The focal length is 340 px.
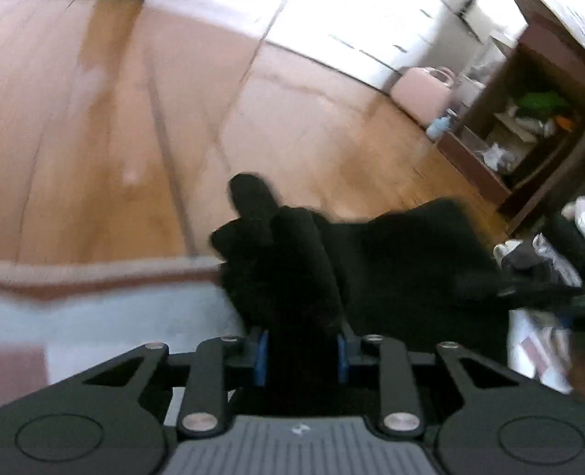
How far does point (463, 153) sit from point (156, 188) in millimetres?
1093

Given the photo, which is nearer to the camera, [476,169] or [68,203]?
[68,203]

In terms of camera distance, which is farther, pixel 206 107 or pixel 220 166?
pixel 206 107

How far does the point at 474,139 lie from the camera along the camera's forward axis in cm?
108.6

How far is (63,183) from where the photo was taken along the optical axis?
236 millimetres

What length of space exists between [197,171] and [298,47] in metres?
1.041

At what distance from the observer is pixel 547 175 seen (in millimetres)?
905

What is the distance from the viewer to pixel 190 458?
0.170 ft

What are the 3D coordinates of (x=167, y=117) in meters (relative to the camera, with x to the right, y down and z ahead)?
(-0.152, -0.146, 0.384)

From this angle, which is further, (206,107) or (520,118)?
(520,118)

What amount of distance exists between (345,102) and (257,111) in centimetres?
46.2

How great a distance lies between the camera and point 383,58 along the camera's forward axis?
1307 millimetres

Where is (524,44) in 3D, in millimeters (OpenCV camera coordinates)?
(796, -676, 848)

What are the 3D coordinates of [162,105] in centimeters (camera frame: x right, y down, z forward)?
(-16.7, -17.0, 39.8)

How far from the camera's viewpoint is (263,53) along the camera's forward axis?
2.946 ft

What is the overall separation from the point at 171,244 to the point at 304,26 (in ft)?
3.758

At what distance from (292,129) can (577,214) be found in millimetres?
514

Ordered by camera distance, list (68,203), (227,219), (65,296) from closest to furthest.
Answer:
(65,296) < (68,203) < (227,219)

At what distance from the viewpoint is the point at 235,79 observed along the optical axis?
60.1 cm

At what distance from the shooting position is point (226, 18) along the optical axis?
0.963 m

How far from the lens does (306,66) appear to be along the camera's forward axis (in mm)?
1020

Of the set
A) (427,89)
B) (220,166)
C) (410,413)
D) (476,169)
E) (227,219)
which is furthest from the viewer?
(427,89)

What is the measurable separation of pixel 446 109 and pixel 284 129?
0.980 metres
